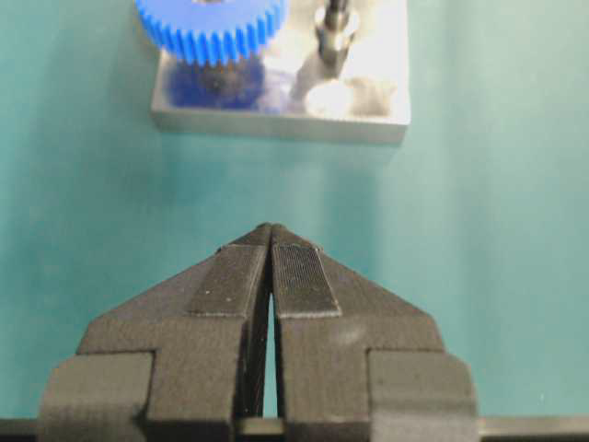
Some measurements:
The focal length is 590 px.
The camera sees point (213, 111) at a depth of 33.8 cm.
Comparing how far point (520, 392) and point (260, 91) are from the camera, the nearer is point (520, 392).
The camera's distance to point (451, 281) comes out to 31.5 cm.
Seen from the camera, point (416, 177) lies at a depth of 34.2 cm.
The photo places point (153, 205) at a depth of 33.6 cm.
